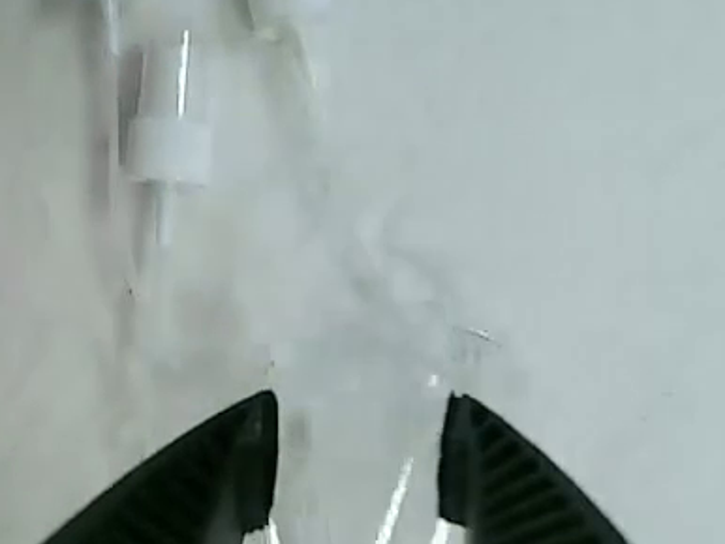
How far back from the lens is the surface at column 81, row 338, in cm? Reply in plain English. Looks like 24.3 cm.
How far away does the surface at column 427, row 421 sit from the point where this was shot, in cm? Reply in plain English. Maybe 26.9 cm.
Could you estimate how far the surface at column 547, row 334 is from the camera, in cm? Reply in plain English. It's roughly 27.6 cm from the lens.
